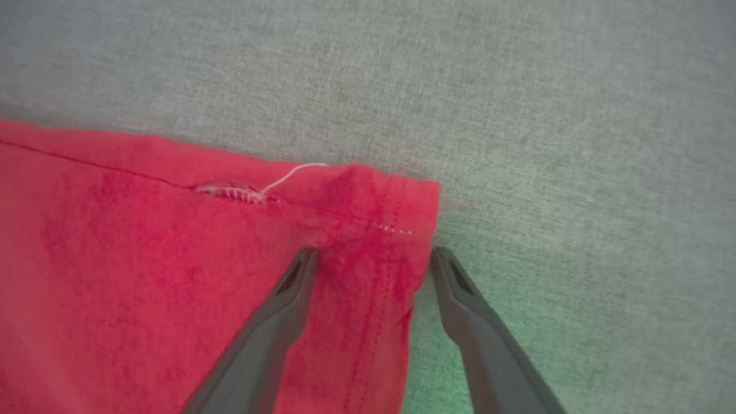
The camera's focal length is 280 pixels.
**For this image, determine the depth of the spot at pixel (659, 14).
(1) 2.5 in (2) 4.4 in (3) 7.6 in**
(2)

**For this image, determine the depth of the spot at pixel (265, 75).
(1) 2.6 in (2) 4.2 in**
(2)

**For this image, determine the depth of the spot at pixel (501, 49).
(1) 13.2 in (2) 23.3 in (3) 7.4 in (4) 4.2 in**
(4)

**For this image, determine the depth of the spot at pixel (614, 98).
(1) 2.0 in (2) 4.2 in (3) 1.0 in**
(2)

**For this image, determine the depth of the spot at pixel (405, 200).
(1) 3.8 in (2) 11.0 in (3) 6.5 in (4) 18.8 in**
(1)

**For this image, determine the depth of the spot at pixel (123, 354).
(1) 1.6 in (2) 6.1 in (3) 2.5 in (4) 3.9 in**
(4)

